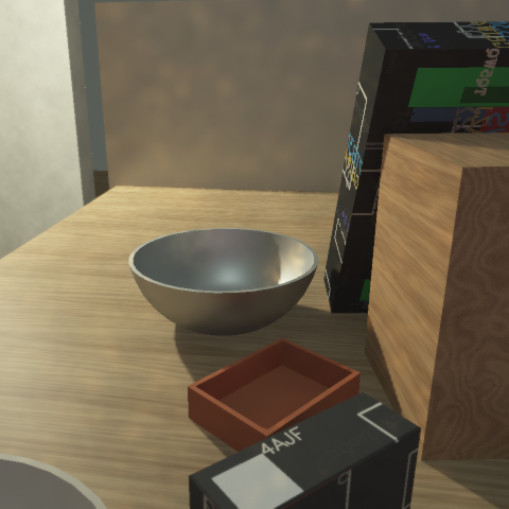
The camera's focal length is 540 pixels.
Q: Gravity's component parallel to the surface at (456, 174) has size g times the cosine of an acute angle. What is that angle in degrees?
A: 1 degree.
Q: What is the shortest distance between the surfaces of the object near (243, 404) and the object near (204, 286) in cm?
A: 2.0 cm.
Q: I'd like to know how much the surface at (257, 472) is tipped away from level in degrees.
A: 0 degrees.
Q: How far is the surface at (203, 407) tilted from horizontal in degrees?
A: 90 degrees.
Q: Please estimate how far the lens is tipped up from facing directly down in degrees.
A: 70 degrees.
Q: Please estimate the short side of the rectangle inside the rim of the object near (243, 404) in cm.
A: 5.1 cm.
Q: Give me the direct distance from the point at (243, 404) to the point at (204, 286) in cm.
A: 15.6 cm.
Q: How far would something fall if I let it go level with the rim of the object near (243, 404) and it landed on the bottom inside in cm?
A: 1.7 cm.
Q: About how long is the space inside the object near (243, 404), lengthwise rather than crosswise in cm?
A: 7.1 cm.
